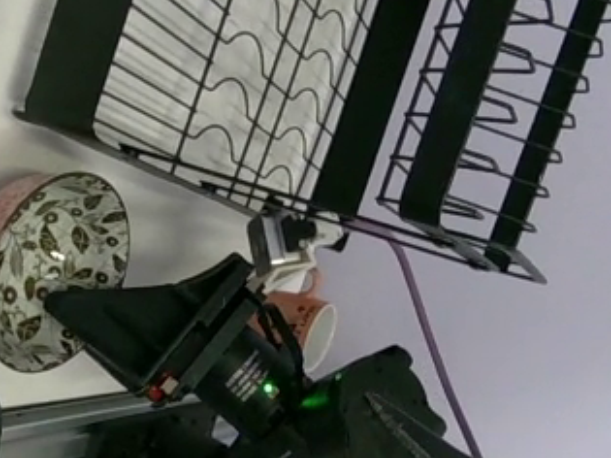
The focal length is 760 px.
Question: Am I right that the surface at <185, 169> is closer to the camera than the surface at <22, 278>, or not?
(A) No
(B) Yes
Answer: A

Question: Length of the straight line joining the surface at <22, 278> and the surface at <233, 264>?
(A) 3.3 centimeters
(B) 6.4 centimeters
(C) 1.6 centimeters
(D) 12.7 centimeters
Answer: D

Question: Is the surface at <460, 340> less than 200 centimeters out from the lens?
(A) No
(B) Yes
Answer: B

Question: Tell me how far it is between the surface at <117, 396> and the surface at <412, 274>.
(A) 25.9 centimeters
(B) 16.8 centimeters
(C) 40.1 centimeters
Answer: C

Question: Report the depth difference of the surface at <412, 274> with respect to the surface at <233, 264>.
(A) 42.6 centimeters
(B) 92.6 centimeters
(C) 19.6 centimeters
Answer: A

